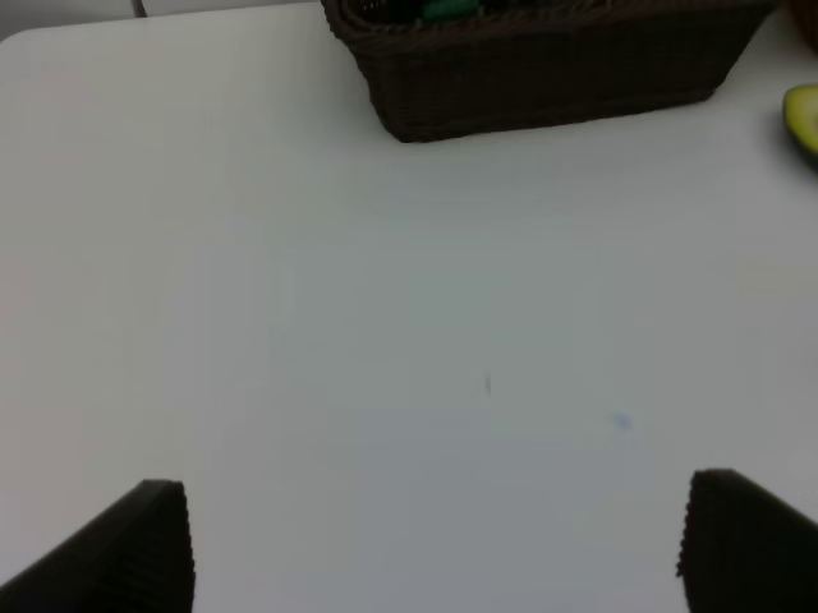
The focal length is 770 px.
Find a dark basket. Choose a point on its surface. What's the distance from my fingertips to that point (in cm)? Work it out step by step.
Where the fingertips would meet: pixel (437, 500), depth ~ 12.4 cm
Dark basket: pixel (537, 77), depth ~ 49.5 cm
Forward = object depth - fingertip depth = 49.5 - 12.4 = 37.1 cm
Right of the fingertips ~ 7.4 cm
Down from the fingertips ~ -17.9 cm
Total distance = sqrt(forward**2 + right**2 + down**2) = sqrt(37.1**2 + 7.4**2 + (-17.9)**2) = 41.9 cm
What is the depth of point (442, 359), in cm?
43.2
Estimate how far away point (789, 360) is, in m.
0.428
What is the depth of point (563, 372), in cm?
42.6
